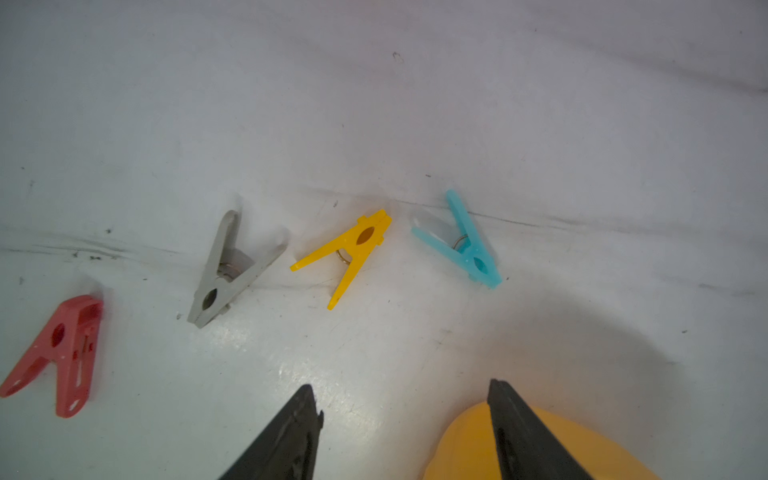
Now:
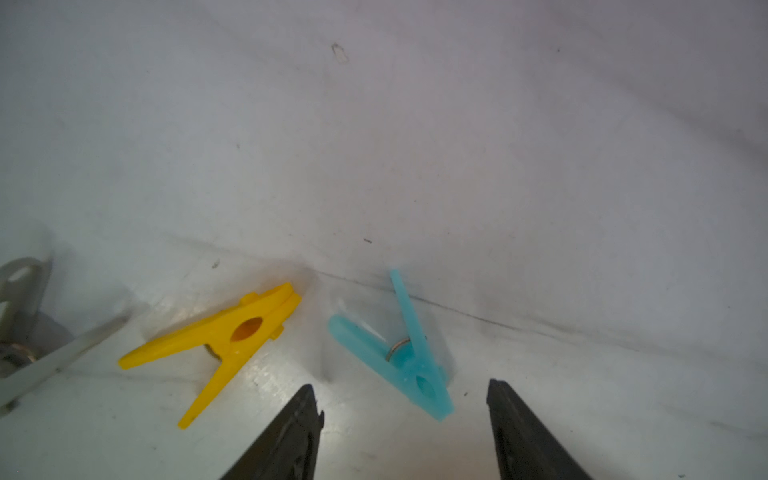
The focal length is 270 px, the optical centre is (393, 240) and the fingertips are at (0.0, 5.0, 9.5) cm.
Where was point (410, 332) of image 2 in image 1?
[466, 230]
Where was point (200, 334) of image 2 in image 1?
[337, 243]
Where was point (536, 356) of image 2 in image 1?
[554, 244]
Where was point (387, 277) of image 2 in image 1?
[444, 198]
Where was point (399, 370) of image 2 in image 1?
[462, 254]
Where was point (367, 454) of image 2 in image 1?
[445, 330]
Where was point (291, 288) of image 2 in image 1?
[384, 212]
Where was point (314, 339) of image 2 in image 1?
[401, 248]
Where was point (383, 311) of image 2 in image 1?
[443, 224]
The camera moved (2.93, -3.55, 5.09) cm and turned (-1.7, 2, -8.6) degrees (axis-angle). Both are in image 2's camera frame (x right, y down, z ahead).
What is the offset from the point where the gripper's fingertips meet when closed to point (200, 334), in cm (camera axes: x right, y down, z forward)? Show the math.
In image 1: (337, 243)
Lens distortion: small
With the camera's turn undone = (337, 243) rotated by (1.7, -2, 8.6) degrees = (328, 226)
Parallax in x = 328 - 200 = 128 px
Pixels from centre = 328 - 393 = -65 px
Depth = (focal length * move right - pixels from centre * move ahead) / parallax = (270 * 2.93 - (-65) * 5.09) / 128 = (791.1 - (-330.85)) / 128 = 1121.95 / 128 = 8.8 cm
Right of the camera ≈ -6.3 cm
Down from the camera ≈ 2.9 cm
From the fingertips = (right, down, depth) - fingertips = (-6.3, 2.9, 8.8) - (0.0, 5.0, 9.5) = (-6.3, -2.1, -0.7) cm
Between the fingers? no
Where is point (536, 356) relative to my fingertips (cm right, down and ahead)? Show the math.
In image 1: (554, 244)
Lens distortion: small, but non-square pixels can throw off triangulation
Estimated depth ≈ 11.7 cm
Right of the camera ≈ 6.2 cm
Down from the camera ≈ 4.7 cm
From the fingertips = (right, down, depth) - fingertips = (6.2, 4.7, 11.7) - (0.0, 5.0, 9.5) = (6.2, -0.3, 2.2) cm
Between the fingers? no
